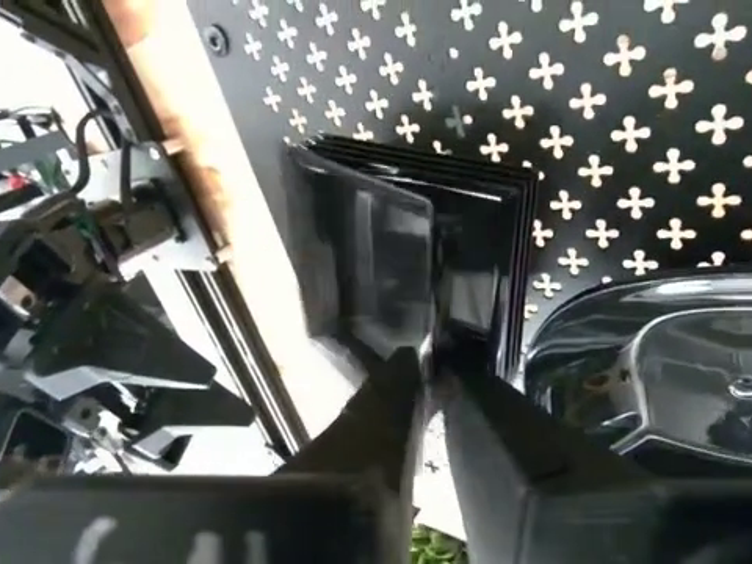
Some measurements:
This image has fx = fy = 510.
[INFO] vertical aim offset for the square glossy black mini plate at 387,235, gripper frame: Up: 2.4 centimeters.
[INFO] lateral correction for the square glossy black mini plate at 387,235: Left: 1.1 centimeters.
[INFO] the square glossy black mini plate at 387,235 distance from lens: 12.7 centimeters.
